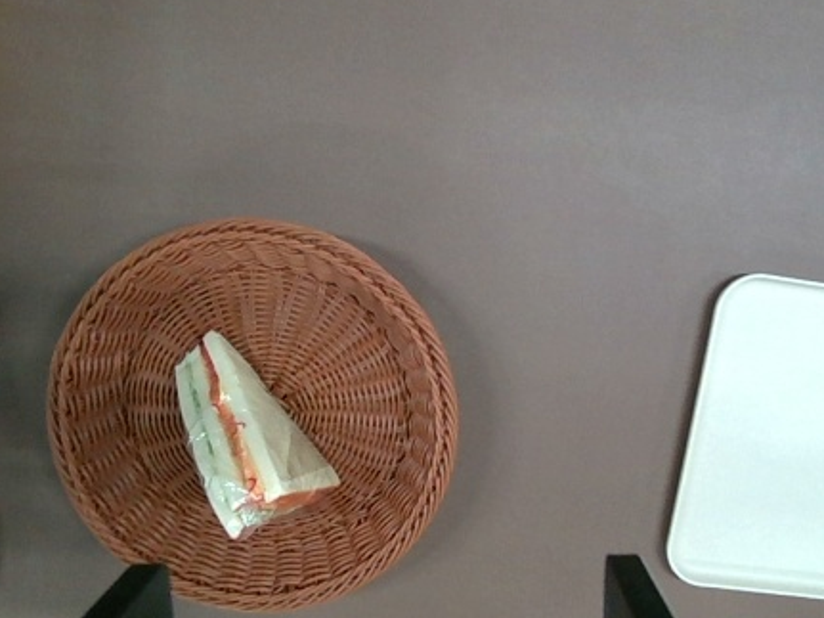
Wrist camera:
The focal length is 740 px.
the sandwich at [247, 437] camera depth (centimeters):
48.9
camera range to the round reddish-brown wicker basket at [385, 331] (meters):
0.564
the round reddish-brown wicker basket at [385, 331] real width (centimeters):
29.1
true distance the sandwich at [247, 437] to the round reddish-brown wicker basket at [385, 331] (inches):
5.1
